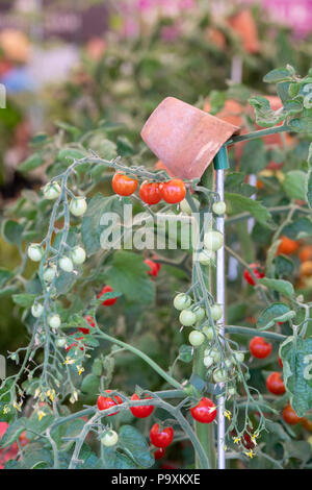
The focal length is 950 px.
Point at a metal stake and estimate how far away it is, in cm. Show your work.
Pixel: (221, 300)
Endpoints: (221, 466), (224, 147)
Size in the image = sqrt((224 - 221)**2 + (466 - 147)**2) = 319 px
Actual size ~ 34.4 cm
Distance = focal length * actual size / size in the image = 950 * 34.4 / 319 = 102.4 cm
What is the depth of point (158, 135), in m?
1.021
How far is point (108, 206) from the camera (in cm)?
104.3
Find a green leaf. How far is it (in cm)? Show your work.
Pixel: (95, 220)
Endpoints: (86, 252), (108, 197)
Size in the image = sqrt((108 - 86)**2 + (252 - 197)**2) = 59 px
Actual size ~ 6.5 cm
Distance = focal length * actual size / size in the image = 950 * 6.5 / 59 = 104.7 cm
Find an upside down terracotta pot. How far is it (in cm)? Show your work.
Pixel: (185, 137)
Endpoints: (145, 124), (219, 148)
Size in the image = sqrt((219 - 145)**2 + (148 - 124)**2) = 78 px
Actual size ~ 8.4 cm
Distance = focal length * actual size / size in the image = 950 * 8.4 / 78 = 102.3 cm
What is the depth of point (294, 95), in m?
1.000
